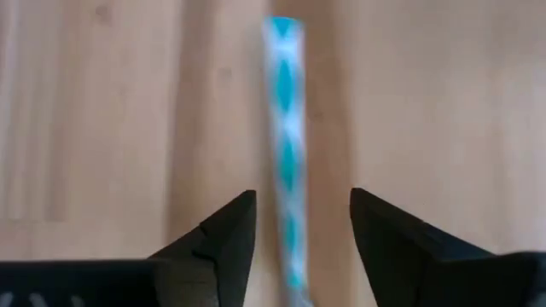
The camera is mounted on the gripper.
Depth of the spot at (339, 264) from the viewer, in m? roughly 0.126 metres
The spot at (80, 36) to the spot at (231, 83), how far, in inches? roughly 3.1 inches
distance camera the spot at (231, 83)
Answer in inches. roughly 5.2 inches
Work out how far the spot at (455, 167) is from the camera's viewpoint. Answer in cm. roughly 12.8 centimetres
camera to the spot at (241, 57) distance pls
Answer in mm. roughly 134 millimetres
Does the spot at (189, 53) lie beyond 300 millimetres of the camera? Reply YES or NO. NO
